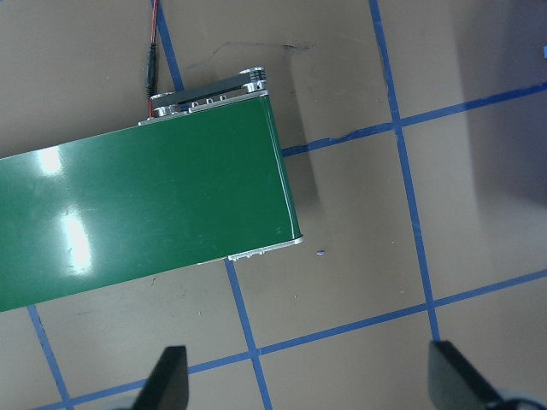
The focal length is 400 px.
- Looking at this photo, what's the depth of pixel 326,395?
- 53.1 cm
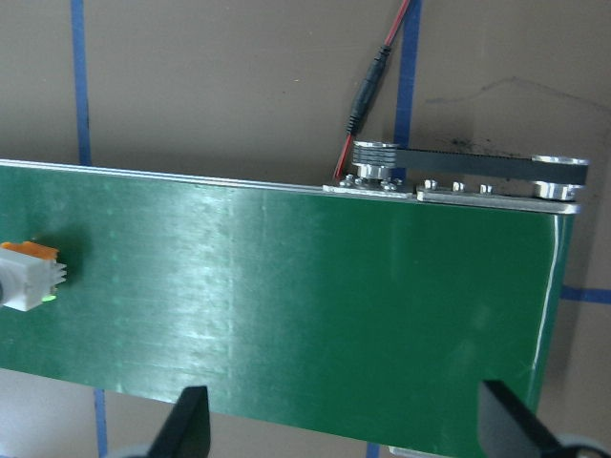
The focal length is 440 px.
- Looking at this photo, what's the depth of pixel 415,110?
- 29.2 cm
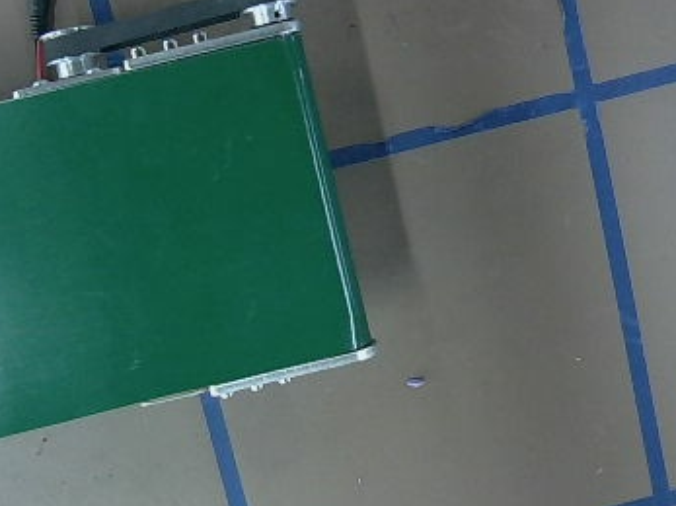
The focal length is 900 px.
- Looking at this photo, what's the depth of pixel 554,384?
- 51.5 cm
